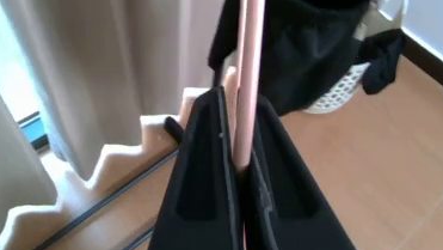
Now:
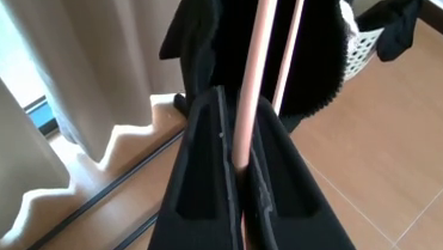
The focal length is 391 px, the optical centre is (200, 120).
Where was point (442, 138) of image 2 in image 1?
[422, 170]
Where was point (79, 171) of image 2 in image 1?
[67, 189]
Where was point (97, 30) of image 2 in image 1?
[96, 51]
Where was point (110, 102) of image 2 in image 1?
[101, 120]
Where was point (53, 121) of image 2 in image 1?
[44, 137]
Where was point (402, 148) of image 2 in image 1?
[384, 179]
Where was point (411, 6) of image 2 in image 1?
[395, 44]
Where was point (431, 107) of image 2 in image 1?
[412, 140]
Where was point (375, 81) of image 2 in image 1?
[359, 113]
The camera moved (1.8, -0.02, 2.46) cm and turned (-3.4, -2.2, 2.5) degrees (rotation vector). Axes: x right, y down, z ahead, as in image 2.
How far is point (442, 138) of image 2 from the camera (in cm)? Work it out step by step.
In image 1: (422, 170)
Lens distortion: small
Corrected for the turn = (422, 170) rotated by (3.4, 2.2, -2.5) degrees = (443, 137)
Shift in x = 443 − 442 = 1 px, too small to triangulate
Depth ≈ 134.9 cm
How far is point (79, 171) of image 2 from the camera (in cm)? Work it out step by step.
In image 1: (67, 189)
Lens distortion: small
Corrected for the turn = (67, 189) rotated by (3.4, 2.2, -2.5) degrees = (87, 170)
Shift in x = 87 − 79 = 8 px, too small to triangulate
Depth ≈ 123.6 cm
